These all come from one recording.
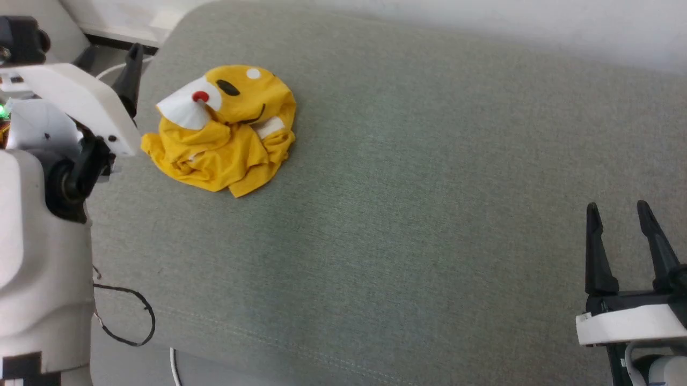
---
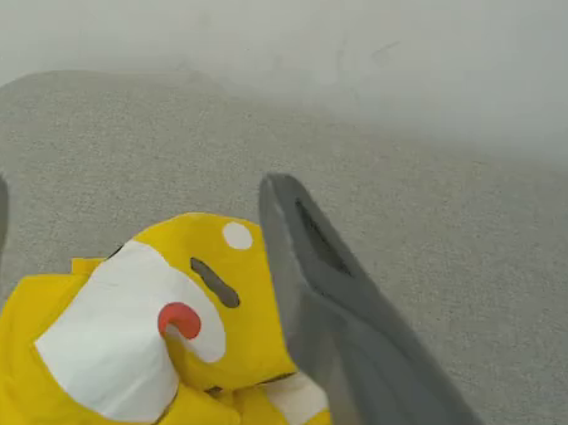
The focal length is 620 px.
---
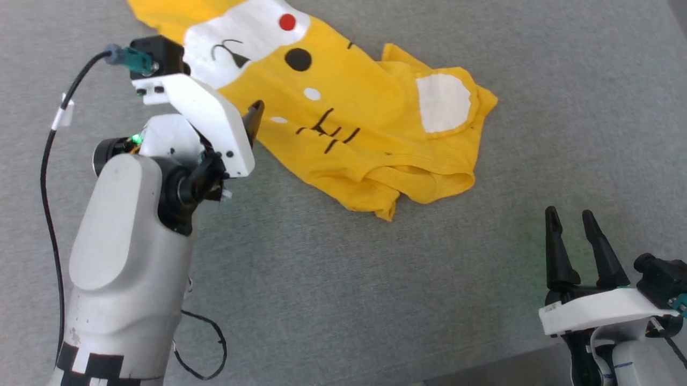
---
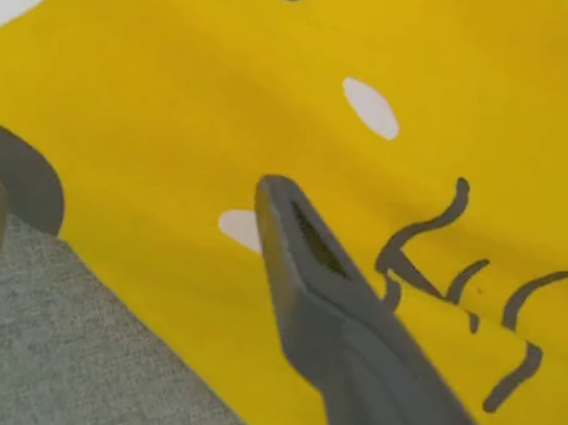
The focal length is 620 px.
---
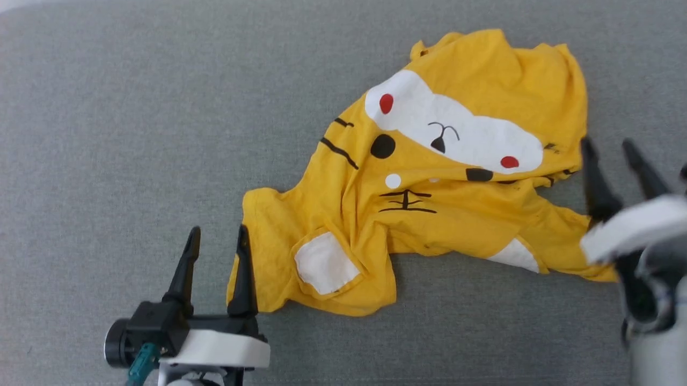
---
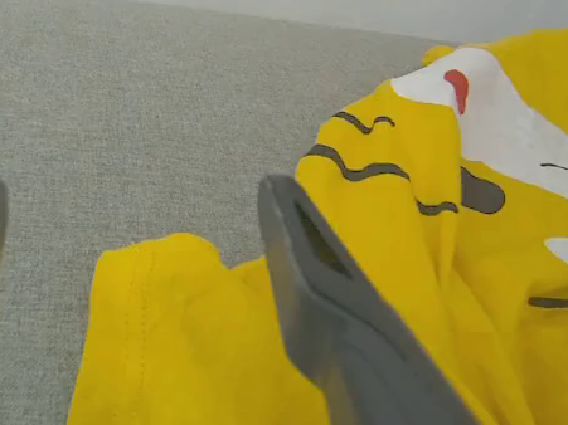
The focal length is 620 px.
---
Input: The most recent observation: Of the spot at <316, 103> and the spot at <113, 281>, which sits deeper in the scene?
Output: The spot at <316, 103>
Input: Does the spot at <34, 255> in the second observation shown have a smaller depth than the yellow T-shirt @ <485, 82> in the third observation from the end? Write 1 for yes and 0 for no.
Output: 0
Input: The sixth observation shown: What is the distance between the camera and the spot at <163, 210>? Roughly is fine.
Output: ~24 centimetres
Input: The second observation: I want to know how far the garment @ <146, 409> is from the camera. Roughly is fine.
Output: ~25 centimetres
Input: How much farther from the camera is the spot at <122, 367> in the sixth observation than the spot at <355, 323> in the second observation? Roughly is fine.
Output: 10 centimetres
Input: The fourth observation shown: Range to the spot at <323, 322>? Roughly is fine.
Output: ~8 centimetres
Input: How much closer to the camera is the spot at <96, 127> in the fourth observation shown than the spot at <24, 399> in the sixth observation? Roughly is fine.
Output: 3 centimetres
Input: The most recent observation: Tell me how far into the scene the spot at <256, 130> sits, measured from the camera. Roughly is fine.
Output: ~30 centimetres
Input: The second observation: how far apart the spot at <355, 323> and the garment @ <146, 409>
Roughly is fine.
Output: ~19 centimetres
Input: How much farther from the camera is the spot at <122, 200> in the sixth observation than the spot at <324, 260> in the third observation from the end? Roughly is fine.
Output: 14 centimetres
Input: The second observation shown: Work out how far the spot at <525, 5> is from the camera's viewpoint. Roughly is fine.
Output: ~56 centimetres
